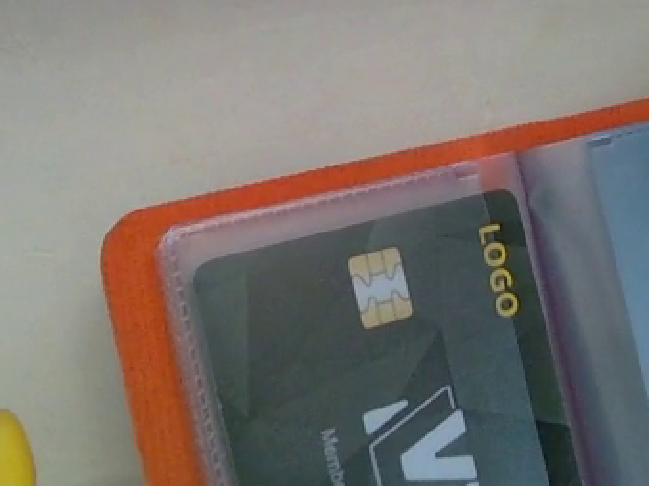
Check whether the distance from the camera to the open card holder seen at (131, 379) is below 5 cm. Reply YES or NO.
NO
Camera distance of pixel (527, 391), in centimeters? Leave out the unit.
12.2
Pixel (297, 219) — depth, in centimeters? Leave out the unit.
11.4
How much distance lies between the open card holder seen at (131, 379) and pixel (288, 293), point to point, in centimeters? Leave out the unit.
2.5
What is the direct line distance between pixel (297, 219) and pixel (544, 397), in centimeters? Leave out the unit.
5.0
